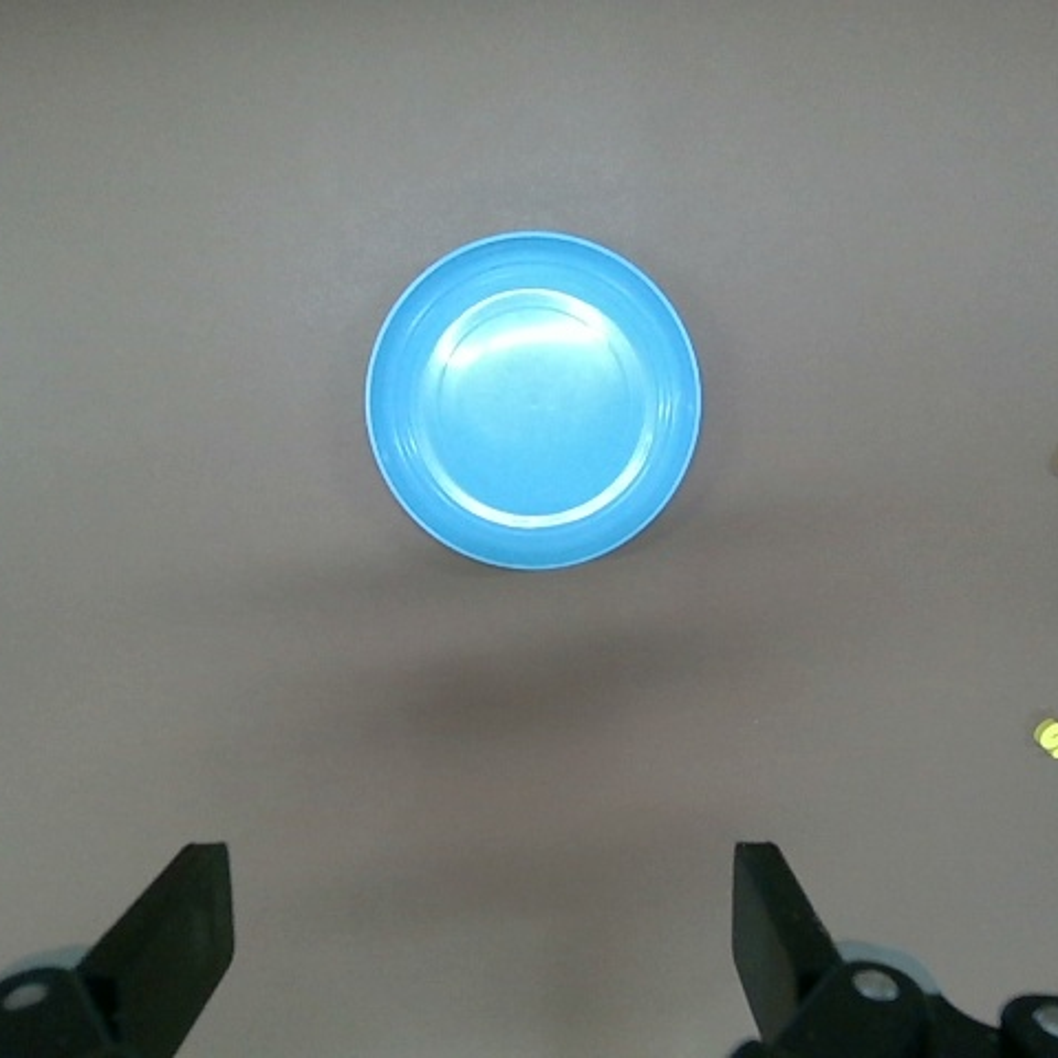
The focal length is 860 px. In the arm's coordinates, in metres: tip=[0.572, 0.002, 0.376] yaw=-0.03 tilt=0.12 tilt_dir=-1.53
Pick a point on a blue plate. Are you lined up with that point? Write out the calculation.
Blue plate: pixel (534, 391)
Spot straight below the gripper: (515, 513)
Gap right in the picture ≈ 0.014 m
Gap up in the picture ≈ 0.074 m
Picture right, in the arm's axes = (cos(yaw), sin(yaw)) = (cos(-0.03), sin(-0.03)) = (1.000, -0.030)
Picture up, in the arm's axes = (-sin(yaw), cos(yaw)) = (0.030, 1.000)
Move = gap right × picture right + gap up × picture up = 0.014 × (1.000, -0.030) + 0.074 × (0.030, 1.000) = (0.016, 0.074) m
Goal = tip + move = (0.572, 0.002) + (0.016, 0.074) = (0.588, 0.076) m
Length of the move = √(0.016² + 0.074²) = 0.076 m
Lined up (within 0.02 m)? 0.076 ≥ 0.02, so no
